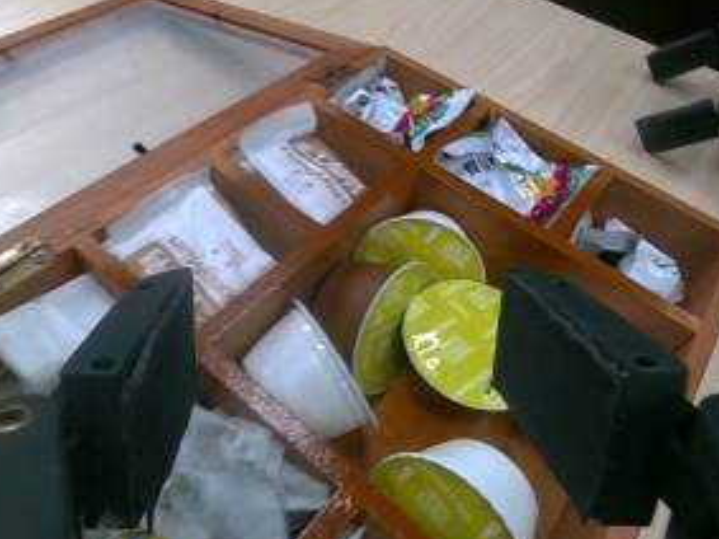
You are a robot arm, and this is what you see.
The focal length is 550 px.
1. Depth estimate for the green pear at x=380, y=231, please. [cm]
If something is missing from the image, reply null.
null
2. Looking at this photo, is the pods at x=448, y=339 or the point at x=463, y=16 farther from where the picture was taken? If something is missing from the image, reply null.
The point at x=463, y=16
